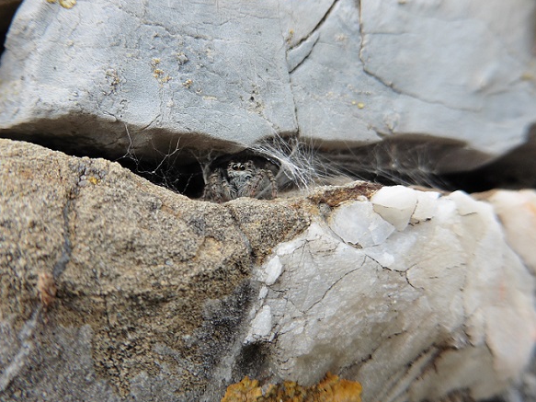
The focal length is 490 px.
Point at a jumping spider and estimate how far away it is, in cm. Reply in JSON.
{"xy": [240, 182], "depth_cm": 7.7}
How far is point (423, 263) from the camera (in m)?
0.065
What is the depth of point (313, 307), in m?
0.060
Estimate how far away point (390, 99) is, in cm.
7.9
